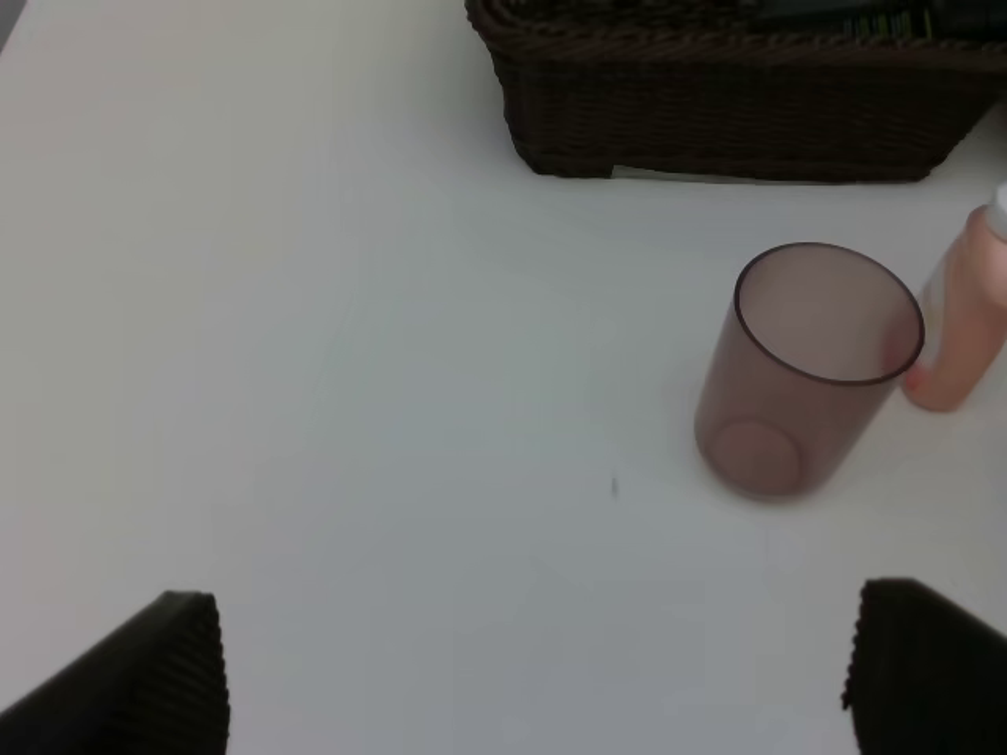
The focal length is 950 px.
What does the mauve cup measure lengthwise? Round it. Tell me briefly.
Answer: It's about 11 cm long.
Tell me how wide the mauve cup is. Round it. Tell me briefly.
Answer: Somewhere near 7 cm.
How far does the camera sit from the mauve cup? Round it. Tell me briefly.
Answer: Roughly 41 cm from the viewpoint.
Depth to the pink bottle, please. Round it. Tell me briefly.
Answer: I'd estimate 43 cm.
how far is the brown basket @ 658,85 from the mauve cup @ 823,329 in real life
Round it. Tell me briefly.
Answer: I get 16 cm.
